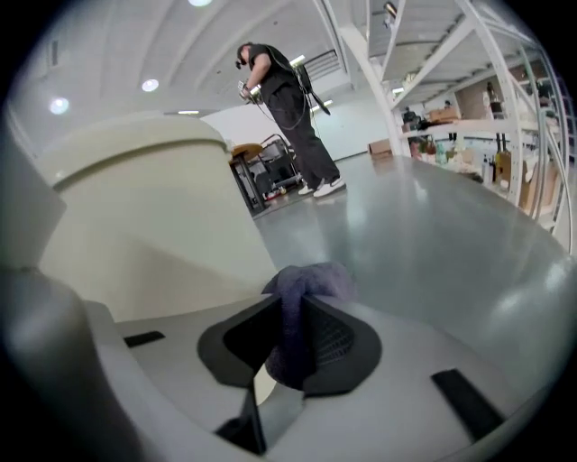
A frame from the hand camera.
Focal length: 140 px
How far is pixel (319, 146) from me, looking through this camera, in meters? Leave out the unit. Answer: 1.112
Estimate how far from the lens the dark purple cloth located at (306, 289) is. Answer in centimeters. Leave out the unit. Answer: 10.2
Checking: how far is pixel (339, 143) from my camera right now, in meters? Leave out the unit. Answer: 4.660
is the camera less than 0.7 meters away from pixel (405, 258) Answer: yes
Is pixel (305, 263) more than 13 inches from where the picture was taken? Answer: yes
